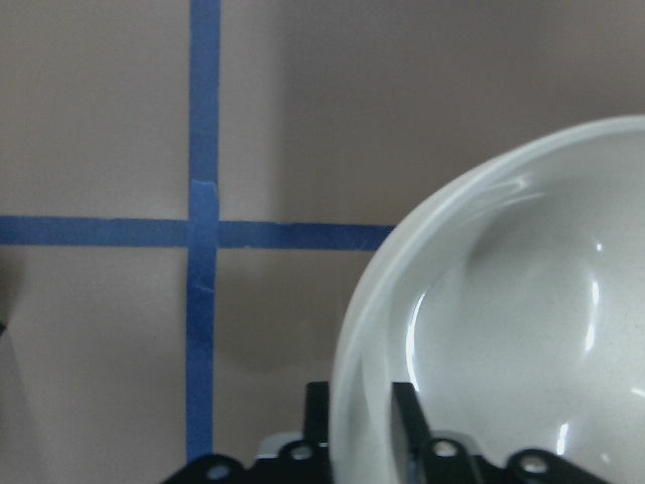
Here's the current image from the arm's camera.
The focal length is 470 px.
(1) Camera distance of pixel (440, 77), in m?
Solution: about 0.170m
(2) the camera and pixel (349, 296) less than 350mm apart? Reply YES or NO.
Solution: YES
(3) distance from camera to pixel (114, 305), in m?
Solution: about 0.167m
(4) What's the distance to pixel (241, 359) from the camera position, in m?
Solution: about 0.178m
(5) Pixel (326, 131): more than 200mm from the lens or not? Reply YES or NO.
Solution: NO
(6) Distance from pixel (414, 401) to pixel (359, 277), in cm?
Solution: about 5.3cm
